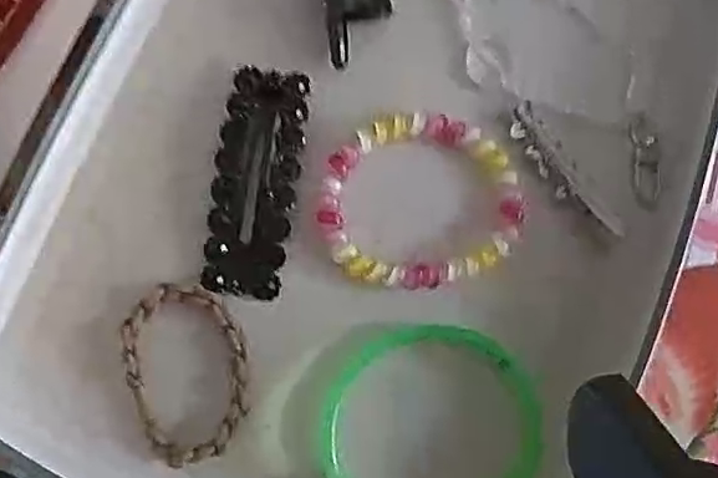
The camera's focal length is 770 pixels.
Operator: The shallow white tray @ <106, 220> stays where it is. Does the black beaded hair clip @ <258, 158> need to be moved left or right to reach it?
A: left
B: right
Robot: A
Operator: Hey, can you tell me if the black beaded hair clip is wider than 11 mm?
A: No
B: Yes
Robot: B
